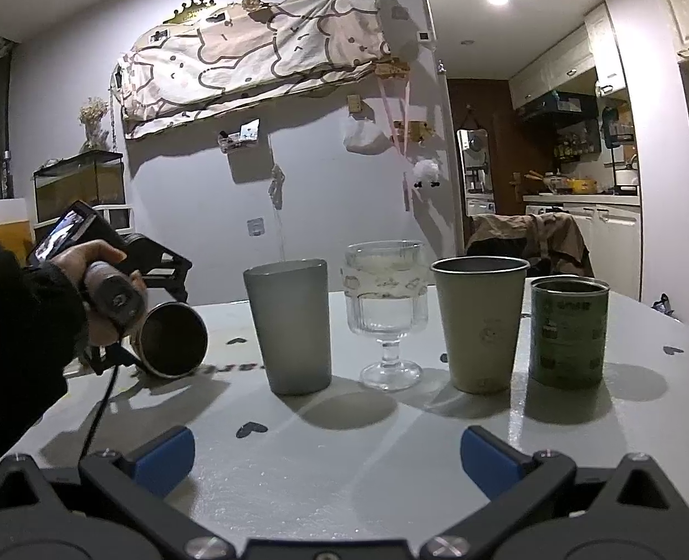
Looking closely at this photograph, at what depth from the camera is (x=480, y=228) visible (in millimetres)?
1284

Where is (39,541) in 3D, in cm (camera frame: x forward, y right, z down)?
(4.2, -4.9, 4.0)

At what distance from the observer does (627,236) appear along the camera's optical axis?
173.7 cm

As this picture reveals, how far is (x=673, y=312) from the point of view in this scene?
4.570 feet

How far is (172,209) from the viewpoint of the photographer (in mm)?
1355

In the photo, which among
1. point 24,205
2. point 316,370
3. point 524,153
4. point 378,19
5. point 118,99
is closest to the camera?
point 316,370

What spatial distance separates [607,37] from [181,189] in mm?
2140

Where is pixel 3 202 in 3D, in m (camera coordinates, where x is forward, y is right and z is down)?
(1.225, -1.366, -0.364)

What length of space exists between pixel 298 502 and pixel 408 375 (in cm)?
18.2

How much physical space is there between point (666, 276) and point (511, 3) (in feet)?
5.131

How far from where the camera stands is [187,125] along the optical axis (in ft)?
4.238

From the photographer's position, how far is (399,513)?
0.626ft

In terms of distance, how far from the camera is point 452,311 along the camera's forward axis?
1.032 feet

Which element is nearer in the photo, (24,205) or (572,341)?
(572,341)

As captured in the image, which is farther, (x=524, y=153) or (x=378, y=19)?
(x=524, y=153)

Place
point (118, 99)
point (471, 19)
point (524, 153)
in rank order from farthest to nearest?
point (524, 153) > point (471, 19) > point (118, 99)

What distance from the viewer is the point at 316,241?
1.356 metres

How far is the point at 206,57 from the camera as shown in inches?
48.31

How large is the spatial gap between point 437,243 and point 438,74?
57.8 centimetres

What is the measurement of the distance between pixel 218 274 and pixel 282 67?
2.433 ft

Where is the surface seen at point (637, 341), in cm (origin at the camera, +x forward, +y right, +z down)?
(37.0, 32.5, 5.7)

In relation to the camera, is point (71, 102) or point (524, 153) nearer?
point (71, 102)

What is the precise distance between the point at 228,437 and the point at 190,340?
18.5cm
